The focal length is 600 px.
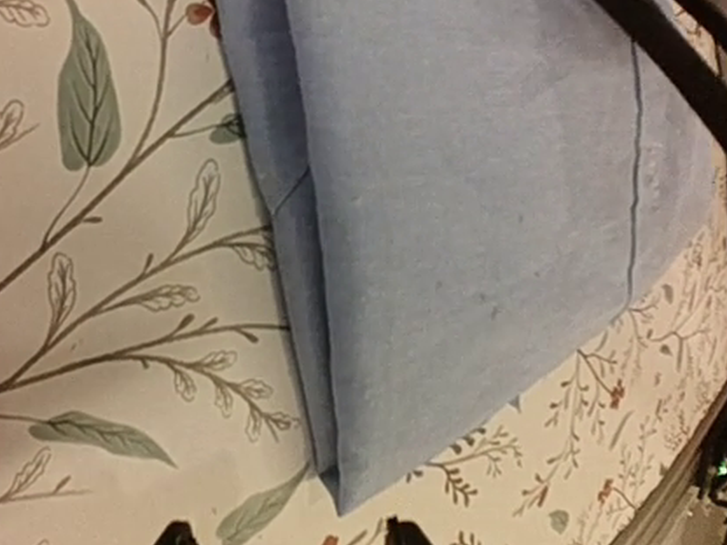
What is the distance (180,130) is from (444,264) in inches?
2.74

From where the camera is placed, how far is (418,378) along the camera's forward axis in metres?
0.15

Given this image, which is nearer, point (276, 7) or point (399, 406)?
point (276, 7)

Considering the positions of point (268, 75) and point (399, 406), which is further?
point (399, 406)

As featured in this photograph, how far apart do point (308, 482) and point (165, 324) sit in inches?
2.53

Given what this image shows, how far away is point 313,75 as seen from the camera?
0.11 metres

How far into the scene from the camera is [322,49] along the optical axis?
0.366 feet

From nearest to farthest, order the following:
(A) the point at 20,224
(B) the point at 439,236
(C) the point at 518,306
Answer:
(A) the point at 20,224 → (B) the point at 439,236 → (C) the point at 518,306

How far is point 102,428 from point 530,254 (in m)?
0.12

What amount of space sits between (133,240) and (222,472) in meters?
0.06

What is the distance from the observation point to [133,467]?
0.12m

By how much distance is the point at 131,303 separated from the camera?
0.12 metres

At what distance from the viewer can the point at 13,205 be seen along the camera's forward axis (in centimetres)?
9.7

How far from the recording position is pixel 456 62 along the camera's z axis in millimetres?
139

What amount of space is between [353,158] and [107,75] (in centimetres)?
5.3

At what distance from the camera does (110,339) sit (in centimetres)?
11.4

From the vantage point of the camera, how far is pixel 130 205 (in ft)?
0.37

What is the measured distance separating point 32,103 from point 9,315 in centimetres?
4.1

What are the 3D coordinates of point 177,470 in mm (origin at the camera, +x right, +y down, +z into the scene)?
(-42, 46, 128)

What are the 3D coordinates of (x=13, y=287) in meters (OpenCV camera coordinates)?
(-0.066, 0.003, 0.099)

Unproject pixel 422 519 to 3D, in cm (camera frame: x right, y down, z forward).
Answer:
(2.2, 8.6, 19.5)

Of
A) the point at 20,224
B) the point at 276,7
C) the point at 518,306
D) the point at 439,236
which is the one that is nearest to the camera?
the point at 20,224

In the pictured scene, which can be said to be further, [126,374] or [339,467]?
[339,467]
